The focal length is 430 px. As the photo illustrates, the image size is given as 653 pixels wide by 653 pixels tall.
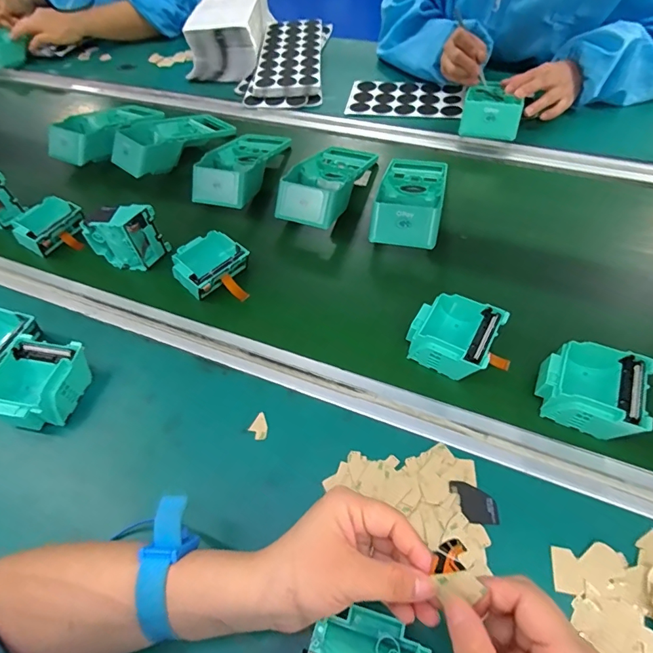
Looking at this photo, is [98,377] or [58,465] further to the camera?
[98,377]

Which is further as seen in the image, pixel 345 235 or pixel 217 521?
pixel 345 235

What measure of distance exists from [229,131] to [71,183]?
274 millimetres

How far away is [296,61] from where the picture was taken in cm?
79.1

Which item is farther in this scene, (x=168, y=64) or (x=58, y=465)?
(x=168, y=64)

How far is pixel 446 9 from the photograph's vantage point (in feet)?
2.405

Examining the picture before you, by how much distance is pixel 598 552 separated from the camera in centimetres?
32.0

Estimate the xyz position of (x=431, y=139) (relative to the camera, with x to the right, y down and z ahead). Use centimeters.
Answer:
(16.1, -28.8, 65.8)

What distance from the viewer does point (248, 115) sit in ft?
2.466

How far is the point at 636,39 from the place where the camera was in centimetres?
60.0

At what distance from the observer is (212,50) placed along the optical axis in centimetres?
77.2

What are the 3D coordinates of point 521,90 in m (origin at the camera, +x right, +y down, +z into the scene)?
(0.277, -0.334, 0.607)

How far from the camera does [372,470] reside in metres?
0.367

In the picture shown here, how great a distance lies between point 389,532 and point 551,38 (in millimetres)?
805

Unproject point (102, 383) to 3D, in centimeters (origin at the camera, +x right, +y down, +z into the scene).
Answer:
(-23.0, 5.9, 44.0)

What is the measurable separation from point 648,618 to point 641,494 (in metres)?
0.088

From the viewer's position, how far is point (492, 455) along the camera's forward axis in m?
0.370

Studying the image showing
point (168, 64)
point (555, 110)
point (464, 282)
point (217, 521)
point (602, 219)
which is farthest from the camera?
point (168, 64)

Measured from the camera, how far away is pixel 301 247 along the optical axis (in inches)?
21.47

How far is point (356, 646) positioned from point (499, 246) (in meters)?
0.448

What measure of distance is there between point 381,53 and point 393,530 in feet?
2.709

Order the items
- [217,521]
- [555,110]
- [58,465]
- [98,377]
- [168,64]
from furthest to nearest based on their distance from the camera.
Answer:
[168,64], [555,110], [98,377], [58,465], [217,521]

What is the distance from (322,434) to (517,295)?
283 mm
